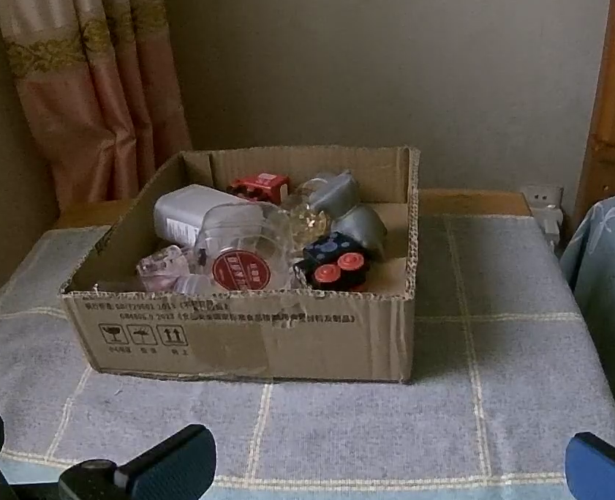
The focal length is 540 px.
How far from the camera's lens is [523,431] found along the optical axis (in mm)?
322

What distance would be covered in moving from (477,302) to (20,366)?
39.3 cm

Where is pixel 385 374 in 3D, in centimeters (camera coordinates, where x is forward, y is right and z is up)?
(35.8, 5.2, -8.4)

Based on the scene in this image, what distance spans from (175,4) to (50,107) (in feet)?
1.157

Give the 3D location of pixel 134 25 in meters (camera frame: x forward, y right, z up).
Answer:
(0.740, -0.266, 0.335)

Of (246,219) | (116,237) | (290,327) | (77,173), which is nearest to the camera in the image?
(290,327)

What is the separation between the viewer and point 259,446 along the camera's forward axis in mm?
337

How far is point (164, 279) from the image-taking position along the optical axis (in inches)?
17.13

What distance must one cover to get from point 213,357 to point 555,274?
30.8 centimetres

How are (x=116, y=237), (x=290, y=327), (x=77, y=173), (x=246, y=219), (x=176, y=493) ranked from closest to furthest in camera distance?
1. (x=176, y=493)
2. (x=290, y=327)
3. (x=246, y=219)
4. (x=116, y=237)
5. (x=77, y=173)

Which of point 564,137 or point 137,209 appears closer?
point 137,209

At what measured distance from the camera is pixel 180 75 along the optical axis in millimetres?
1013

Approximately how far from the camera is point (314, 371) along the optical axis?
0.367 metres

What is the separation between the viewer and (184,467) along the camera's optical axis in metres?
0.112

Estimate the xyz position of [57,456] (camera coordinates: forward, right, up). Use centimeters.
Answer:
(33.9, -18.3, -13.9)

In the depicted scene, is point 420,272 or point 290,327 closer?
point 290,327

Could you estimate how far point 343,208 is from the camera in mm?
446

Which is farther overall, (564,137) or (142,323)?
(564,137)

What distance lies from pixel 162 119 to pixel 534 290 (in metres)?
0.634

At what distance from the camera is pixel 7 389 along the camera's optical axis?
1.284 feet

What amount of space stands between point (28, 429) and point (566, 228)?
981 millimetres

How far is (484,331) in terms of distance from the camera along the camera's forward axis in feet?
1.330

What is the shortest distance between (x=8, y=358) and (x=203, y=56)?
72.8cm
